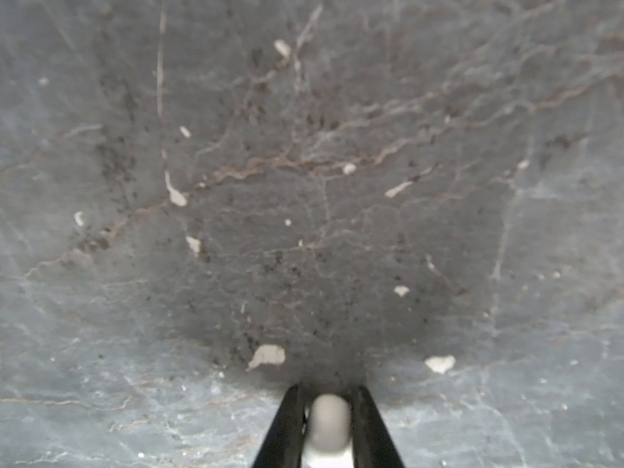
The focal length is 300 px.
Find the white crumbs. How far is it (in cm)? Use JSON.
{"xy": [266, 355], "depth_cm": 9.1}
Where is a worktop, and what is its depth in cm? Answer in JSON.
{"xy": [337, 150], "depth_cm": 6.5}
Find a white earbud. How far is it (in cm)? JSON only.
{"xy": [326, 424], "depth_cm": 8.8}
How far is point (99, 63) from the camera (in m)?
0.06
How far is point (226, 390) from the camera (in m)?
0.10
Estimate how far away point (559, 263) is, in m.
0.07
